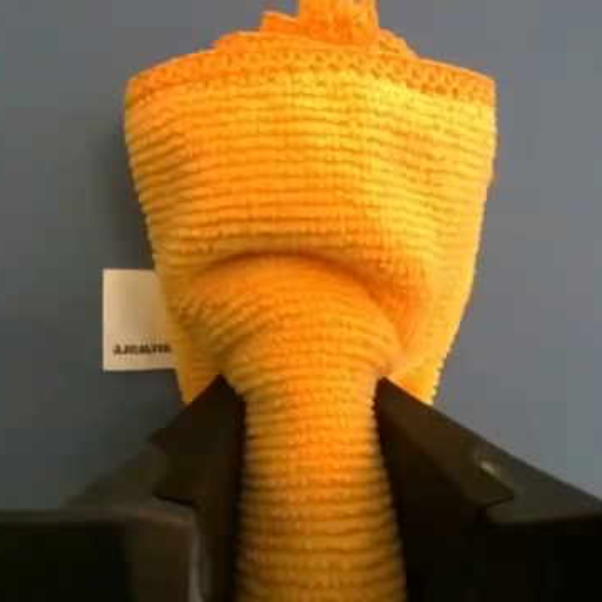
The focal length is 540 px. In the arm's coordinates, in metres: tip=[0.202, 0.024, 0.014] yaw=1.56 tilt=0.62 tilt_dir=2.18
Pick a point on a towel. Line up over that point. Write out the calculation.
Towel: at (308, 286)
Where the gripper would land: (287, 398)
Error right in the picture ≈ -0.012 m, after correcting for the viewing angle (in raw pixels, the point is right of the landing spot)
Error up in the picture ≈ 0.023 m
Picture right, in the arm's axes = (cos(yaw), sin(yaw)) = (cos(1.56), sin(1.56)) = (0.011, 1.000)
Picture up, in the arm's axes = (-sin(yaw), cos(yaw)) = (-1.000, 0.011)
Move = error right × picture right + error up × picture up = -0.012 × (0.011, 1.000) + 0.023 × (-1.000, 0.011) = (-0.023, -0.012) m
Goal = tip + move = (0.202, 0.024) + (-0.023, -0.012) = (0.179, 0.012) m
Length of the move = √((-0.023)² + (-0.012)²) = 0.026 m
Lined up already (within 0.02 m)? 0.026 ≥ 0.02, so no
